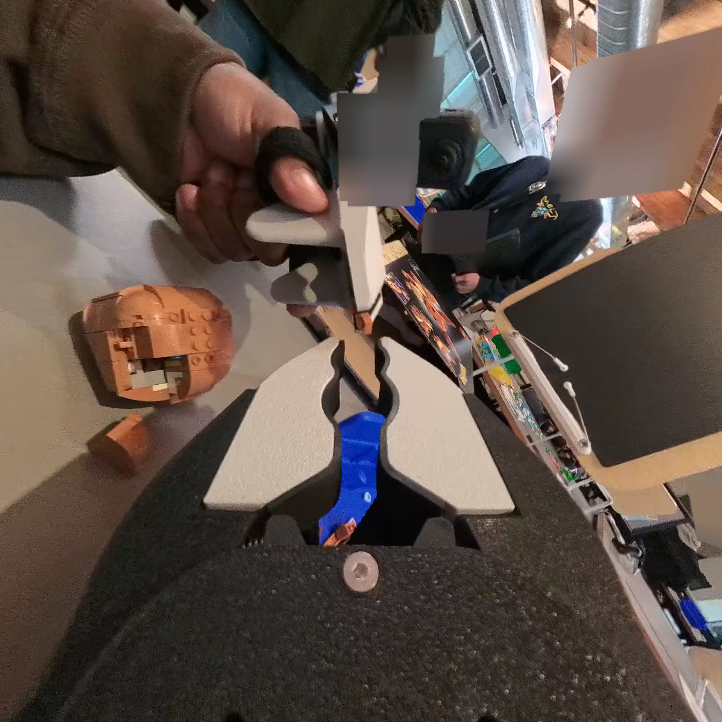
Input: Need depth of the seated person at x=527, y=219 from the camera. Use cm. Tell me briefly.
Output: Estimated at 102.7cm.
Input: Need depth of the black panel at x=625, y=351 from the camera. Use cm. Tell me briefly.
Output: Estimated at 45.5cm.
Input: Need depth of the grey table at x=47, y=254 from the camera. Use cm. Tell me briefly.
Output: Estimated at 18.6cm.
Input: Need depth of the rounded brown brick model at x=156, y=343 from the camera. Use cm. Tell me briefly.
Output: Estimated at 15.1cm.
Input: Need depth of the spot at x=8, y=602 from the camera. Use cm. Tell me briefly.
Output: Estimated at 11.5cm.
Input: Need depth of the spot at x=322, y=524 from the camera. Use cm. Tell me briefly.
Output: Estimated at 23.0cm.
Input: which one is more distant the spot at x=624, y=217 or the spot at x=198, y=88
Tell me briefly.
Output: I think the spot at x=624, y=217.
